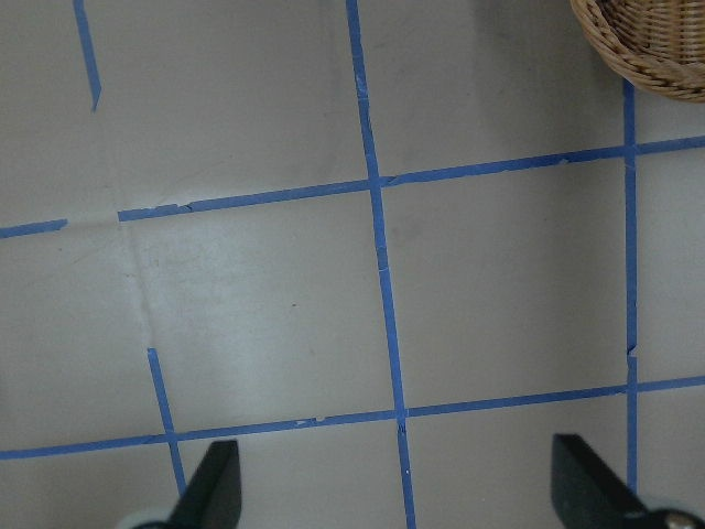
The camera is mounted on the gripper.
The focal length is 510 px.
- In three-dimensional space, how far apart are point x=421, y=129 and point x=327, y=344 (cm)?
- 22.8 cm.
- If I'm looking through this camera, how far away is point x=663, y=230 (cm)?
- 48.5 cm.
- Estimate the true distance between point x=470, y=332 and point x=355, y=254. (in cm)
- 14.0 cm.
